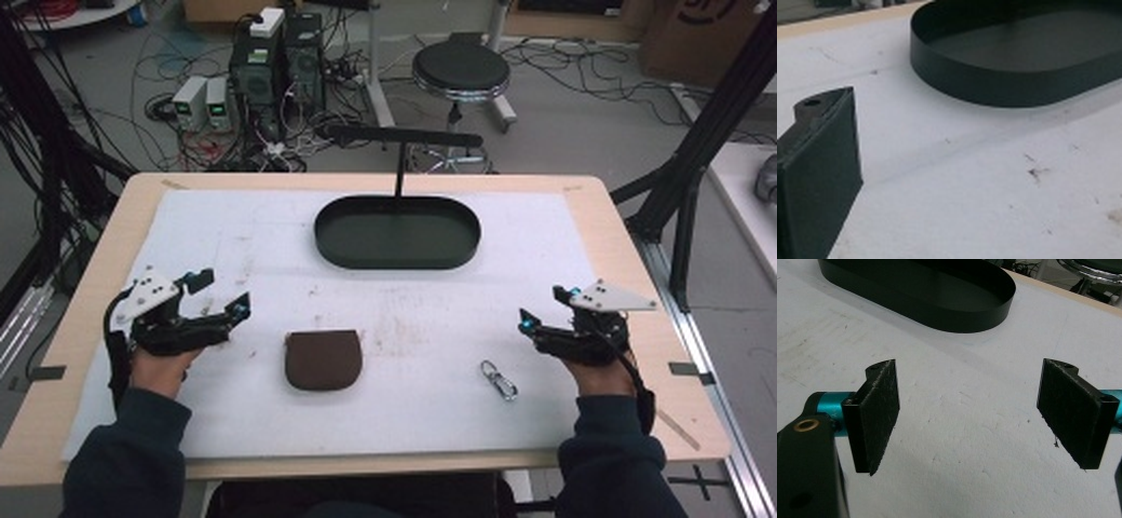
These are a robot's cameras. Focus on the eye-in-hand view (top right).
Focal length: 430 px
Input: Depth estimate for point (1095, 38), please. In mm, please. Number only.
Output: 418
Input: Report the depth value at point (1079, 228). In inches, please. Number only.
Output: 8
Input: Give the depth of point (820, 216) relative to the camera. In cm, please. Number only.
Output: 8
